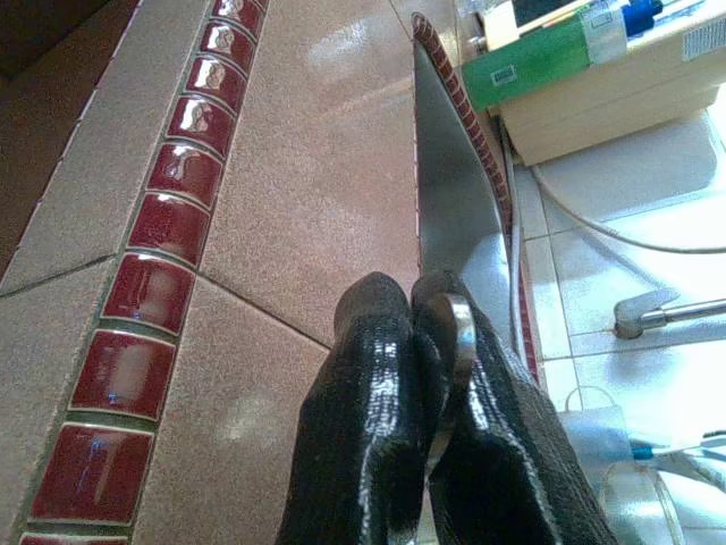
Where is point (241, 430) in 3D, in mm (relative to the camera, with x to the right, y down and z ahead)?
(-32, 43, 120)

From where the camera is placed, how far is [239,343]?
0.418 ft

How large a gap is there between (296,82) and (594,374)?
53.4 centimetres

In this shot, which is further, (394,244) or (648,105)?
(648,105)

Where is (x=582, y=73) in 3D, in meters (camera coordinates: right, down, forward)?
(0.267, -0.233, 0.557)

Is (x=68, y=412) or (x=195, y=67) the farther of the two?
(x=195, y=67)

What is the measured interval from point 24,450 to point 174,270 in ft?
0.158

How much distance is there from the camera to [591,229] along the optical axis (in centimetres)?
65.0

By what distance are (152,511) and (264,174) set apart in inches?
4.04

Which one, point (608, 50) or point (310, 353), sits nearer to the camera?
point (310, 353)

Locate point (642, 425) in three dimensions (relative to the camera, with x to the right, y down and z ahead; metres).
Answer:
(0.316, 0.181, 0.516)

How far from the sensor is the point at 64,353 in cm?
10.6

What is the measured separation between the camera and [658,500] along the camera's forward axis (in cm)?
40.8

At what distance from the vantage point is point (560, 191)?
0.701 meters

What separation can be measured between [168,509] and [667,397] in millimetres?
578

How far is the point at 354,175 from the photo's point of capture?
217 mm

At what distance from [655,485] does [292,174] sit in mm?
451

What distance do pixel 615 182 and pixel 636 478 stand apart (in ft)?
1.355

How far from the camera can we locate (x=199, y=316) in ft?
0.386

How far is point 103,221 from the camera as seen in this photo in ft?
0.423

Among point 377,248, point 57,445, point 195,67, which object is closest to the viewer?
point 57,445

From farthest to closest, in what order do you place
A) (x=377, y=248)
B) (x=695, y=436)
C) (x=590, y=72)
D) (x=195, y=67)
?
(x=590, y=72) > (x=695, y=436) > (x=377, y=248) > (x=195, y=67)

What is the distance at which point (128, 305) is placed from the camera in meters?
0.108
